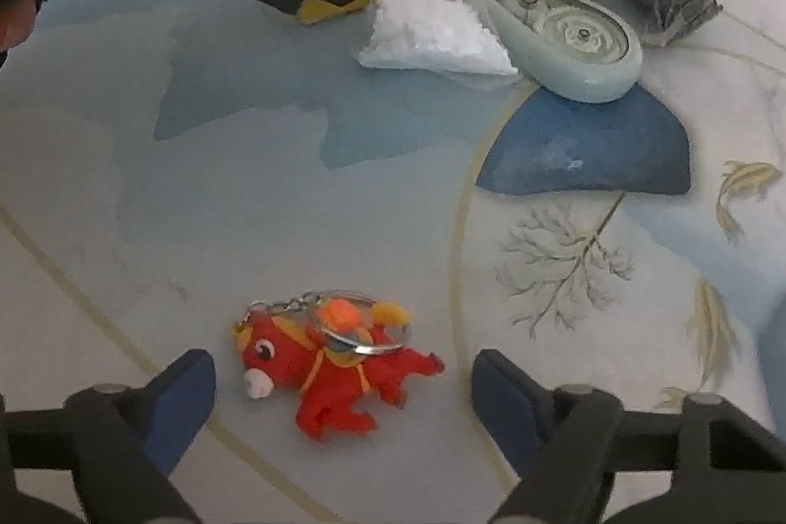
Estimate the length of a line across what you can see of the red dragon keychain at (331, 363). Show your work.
Physical span ≈ 4.6 cm
Endpoints: (245, 381), (410, 348)
Span in the image = √((410 - 245)² + (381 - 348)²) = 168 px
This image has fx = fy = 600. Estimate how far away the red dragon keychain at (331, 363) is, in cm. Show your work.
Distance = focal length × physical span / span in the image = 600 × 4.6 / 168 = 16.4 cm
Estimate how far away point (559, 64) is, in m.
0.21
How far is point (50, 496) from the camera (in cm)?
14.4
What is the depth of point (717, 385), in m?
0.16
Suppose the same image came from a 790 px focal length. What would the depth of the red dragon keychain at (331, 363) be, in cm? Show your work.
Distance = focal length × physical span / span in the image = 790 × 4.6 / 168 = 21.6 cm
